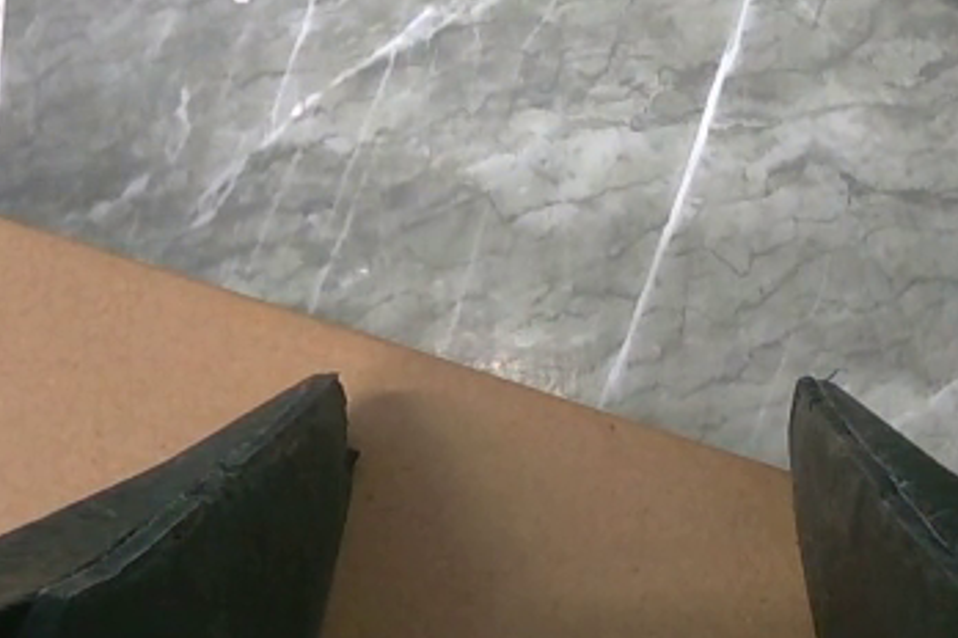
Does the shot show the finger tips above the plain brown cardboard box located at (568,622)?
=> yes
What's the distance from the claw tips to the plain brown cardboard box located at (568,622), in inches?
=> 1.1
